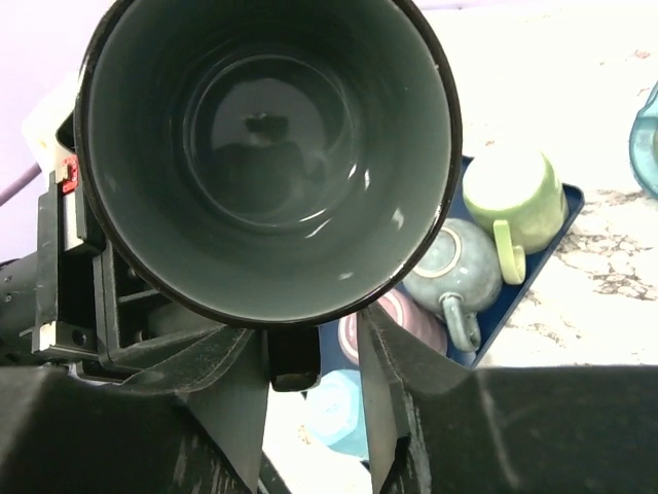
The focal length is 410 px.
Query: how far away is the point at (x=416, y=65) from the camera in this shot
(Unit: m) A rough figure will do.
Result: 0.09
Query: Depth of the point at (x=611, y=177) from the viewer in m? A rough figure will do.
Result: 0.40
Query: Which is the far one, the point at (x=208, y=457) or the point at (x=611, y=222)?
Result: point at (x=611, y=222)
